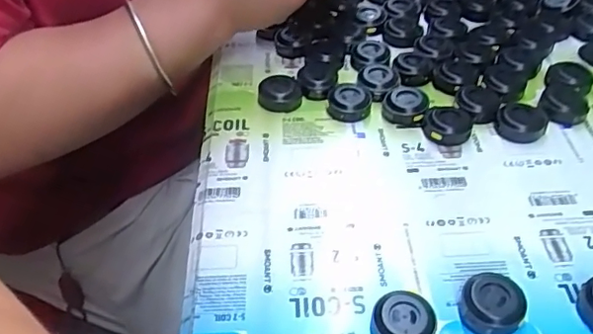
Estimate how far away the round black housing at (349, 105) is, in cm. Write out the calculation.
Edges: (328, 102), (371, 102)
Actual size: about 3.0 cm
Size in the image = 371 - 328 = 43 px
Focal length: about 570 px
Depth = focal length * actual size / size in the image = 570 * 3.0 / 43 = 39.8 cm
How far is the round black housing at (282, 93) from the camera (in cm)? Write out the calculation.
Edges: (257, 93), (302, 93)
Actual size: about 3.1 cm
Size in the image = 302 - 257 = 45 px
Depth = focal length * actual size / size in the image = 570 * 3.1 / 45 = 39.3 cm
